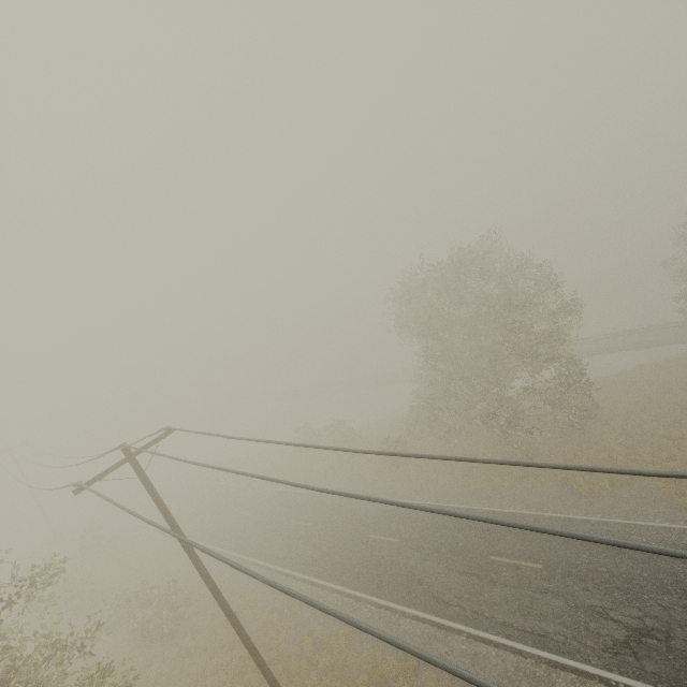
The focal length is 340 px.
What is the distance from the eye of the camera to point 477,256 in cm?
2394

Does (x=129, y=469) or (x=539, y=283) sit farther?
(x=129, y=469)

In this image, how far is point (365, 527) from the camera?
22.0 m

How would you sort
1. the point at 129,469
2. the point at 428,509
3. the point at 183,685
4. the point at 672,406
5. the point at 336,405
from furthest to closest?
the point at 129,469, the point at 336,405, the point at 672,406, the point at 183,685, the point at 428,509

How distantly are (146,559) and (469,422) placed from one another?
28.0m

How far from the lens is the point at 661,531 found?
1480cm

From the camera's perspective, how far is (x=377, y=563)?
18703 millimetres

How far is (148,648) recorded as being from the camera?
1881cm

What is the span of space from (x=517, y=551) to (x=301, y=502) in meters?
16.8

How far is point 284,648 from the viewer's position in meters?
16.0

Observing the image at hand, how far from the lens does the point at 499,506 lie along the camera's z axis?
20.0 m

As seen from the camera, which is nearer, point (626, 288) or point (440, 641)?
point (440, 641)

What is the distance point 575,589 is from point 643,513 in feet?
19.2

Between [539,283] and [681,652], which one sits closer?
[681,652]

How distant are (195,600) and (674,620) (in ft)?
75.9

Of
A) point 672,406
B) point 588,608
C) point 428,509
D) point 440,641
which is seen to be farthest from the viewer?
point 672,406

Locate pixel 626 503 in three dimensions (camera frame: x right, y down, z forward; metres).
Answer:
(14.06, 7.98, 17.08)

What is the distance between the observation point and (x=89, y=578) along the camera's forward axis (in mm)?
25453
